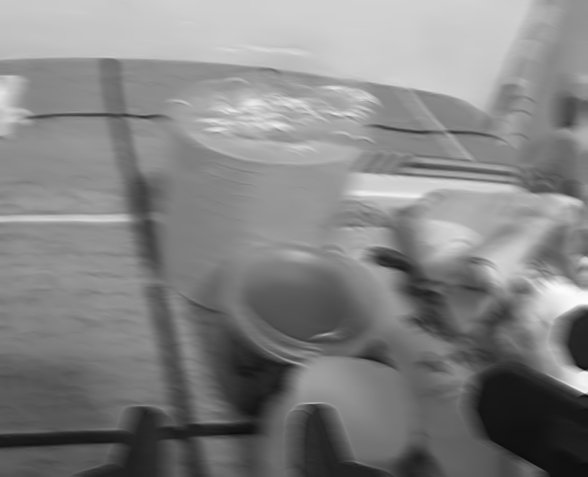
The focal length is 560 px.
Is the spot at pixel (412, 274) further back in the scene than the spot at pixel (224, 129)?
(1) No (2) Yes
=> (2)
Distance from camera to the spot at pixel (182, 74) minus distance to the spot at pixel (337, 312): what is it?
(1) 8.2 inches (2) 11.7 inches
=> (2)
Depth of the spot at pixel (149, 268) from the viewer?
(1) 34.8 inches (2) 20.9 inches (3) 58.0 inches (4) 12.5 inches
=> (4)
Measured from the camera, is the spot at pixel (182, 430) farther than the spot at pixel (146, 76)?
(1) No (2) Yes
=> (1)
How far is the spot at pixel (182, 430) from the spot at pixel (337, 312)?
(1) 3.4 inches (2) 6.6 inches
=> (1)
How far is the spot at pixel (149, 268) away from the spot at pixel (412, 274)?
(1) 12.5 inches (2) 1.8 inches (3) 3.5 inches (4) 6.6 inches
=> (4)
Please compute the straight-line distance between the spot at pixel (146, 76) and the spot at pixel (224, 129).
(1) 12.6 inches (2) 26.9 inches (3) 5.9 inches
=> (1)
